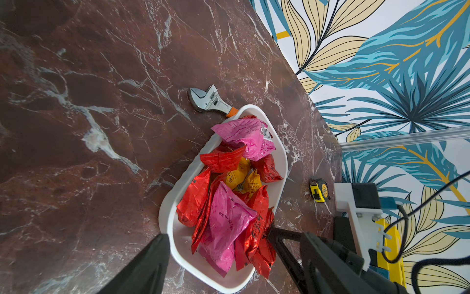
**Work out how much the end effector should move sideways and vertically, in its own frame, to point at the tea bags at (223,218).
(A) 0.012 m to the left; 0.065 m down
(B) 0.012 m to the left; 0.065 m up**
(A) 0.012 m to the left; 0.065 m down

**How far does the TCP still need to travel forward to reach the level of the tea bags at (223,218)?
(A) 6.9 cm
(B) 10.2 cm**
(A) 6.9 cm

